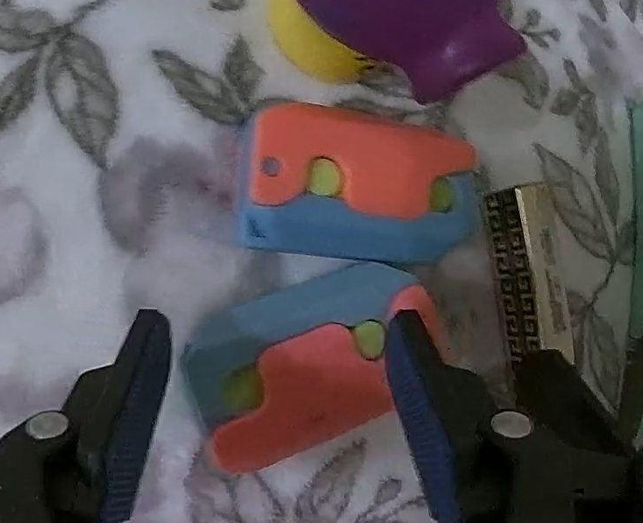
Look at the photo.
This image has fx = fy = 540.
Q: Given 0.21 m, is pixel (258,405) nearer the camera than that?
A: Yes.
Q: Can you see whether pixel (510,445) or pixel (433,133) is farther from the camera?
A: pixel (433,133)
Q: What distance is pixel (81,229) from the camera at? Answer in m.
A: 0.14
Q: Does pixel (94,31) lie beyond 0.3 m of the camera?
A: No.
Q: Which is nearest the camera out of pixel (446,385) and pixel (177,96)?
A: pixel (446,385)
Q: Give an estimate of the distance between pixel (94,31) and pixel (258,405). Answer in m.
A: 0.12
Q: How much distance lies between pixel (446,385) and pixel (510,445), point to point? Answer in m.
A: 0.02
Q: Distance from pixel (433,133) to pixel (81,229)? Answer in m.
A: 0.11
